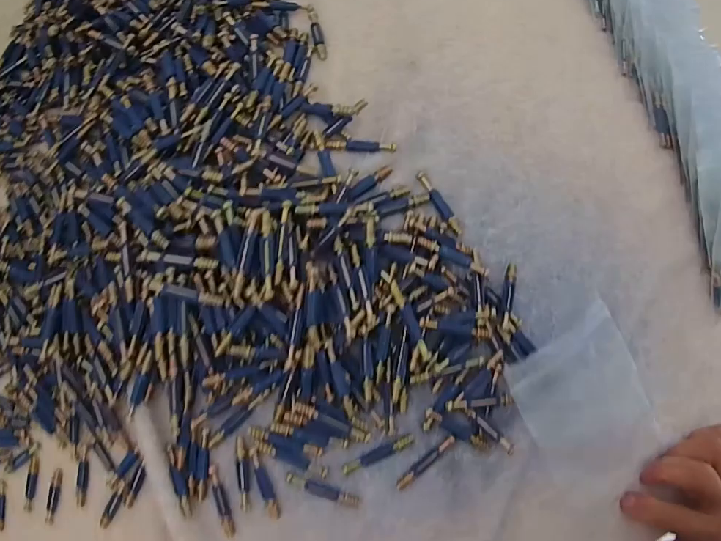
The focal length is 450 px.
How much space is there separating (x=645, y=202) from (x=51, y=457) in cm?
40.7

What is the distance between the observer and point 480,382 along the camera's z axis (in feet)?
0.745

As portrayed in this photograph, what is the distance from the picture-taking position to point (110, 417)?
0.670 feet

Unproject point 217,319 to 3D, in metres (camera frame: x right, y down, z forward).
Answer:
(-0.070, 0.024, 0.211)

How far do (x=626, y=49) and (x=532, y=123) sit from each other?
0.375ft

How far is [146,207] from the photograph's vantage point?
8.06 inches

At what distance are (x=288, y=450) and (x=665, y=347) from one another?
23.6 centimetres

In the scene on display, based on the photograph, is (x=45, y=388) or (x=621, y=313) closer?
(x=45, y=388)

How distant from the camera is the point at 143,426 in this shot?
201mm

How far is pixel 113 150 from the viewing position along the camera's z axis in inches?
8.85

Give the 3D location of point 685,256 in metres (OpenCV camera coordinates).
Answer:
(0.222, -0.012, 0.252)

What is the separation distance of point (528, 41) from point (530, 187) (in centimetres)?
11.5

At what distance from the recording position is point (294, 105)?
24.0 centimetres

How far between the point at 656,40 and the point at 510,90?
11.7 cm

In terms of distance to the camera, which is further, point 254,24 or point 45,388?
point 254,24

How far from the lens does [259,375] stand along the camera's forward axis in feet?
0.709

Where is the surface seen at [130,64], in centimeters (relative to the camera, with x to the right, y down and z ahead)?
(-14.6, -12.9, 23.5)

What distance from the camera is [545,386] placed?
0.218m

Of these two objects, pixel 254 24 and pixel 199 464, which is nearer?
pixel 199 464

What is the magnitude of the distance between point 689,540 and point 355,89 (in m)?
0.365

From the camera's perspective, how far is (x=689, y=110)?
0.222m
